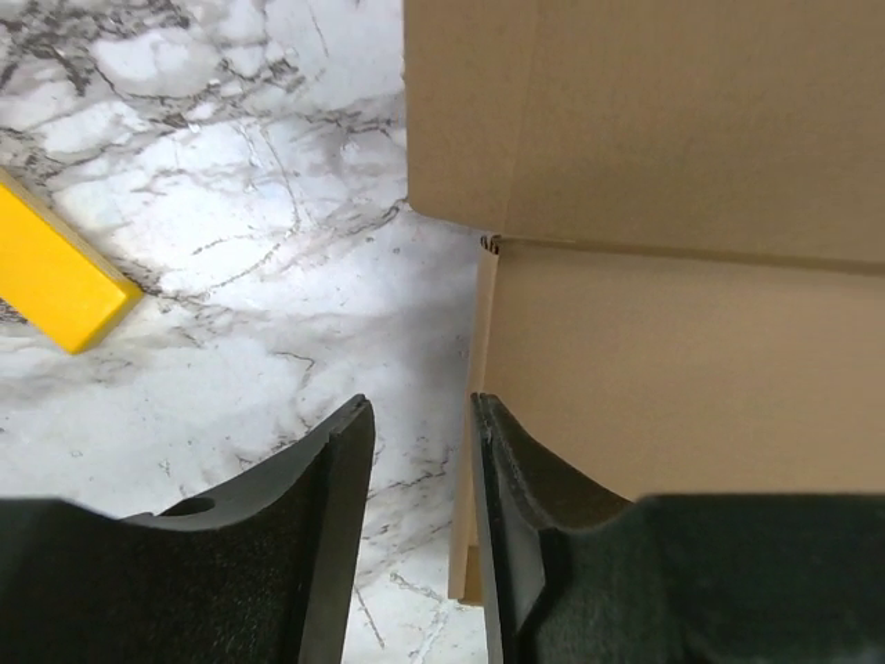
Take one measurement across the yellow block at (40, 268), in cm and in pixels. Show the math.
Physical size ≈ 3.1 cm
Endpoints: (9, 303), (73, 231)
Size in pixels = sqrt((73 - 9)^2 + (303 - 231)^2) = 96 px
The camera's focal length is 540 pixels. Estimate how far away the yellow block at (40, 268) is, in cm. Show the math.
Depth = focal length * physical size / size in pixels = 540 * 3.1 / 96 = 17.4 cm
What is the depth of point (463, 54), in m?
0.124
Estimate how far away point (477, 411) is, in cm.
12.8
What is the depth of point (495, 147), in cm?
13.7
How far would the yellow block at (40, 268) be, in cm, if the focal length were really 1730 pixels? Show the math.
Depth = focal length * physical size / size in pixels = 1730 * 3.1 / 96 = 55.9 cm
